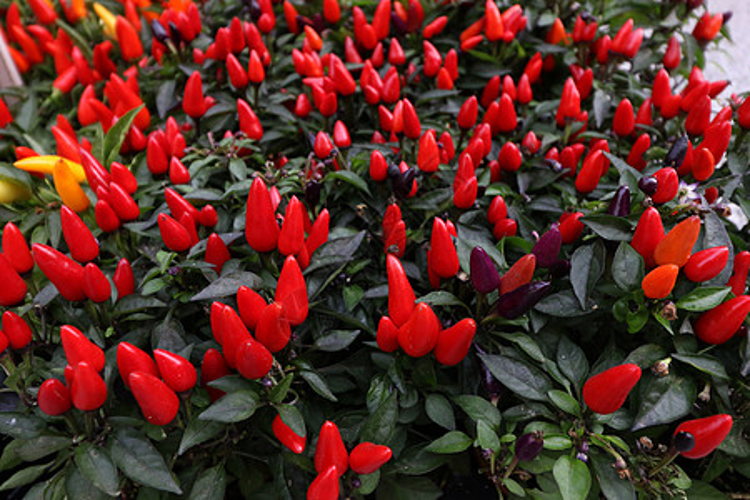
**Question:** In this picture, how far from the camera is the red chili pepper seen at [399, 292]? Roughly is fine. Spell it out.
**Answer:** three hundred forty-five millimetres

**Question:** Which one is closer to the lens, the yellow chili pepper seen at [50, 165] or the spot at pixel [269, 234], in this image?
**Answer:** the spot at pixel [269, 234]

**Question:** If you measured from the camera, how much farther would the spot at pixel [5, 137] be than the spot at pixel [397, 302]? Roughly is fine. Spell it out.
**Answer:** one hundred seventy-six millimetres

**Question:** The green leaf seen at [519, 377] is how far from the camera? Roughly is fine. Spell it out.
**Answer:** three hundred fifty-seven millimetres

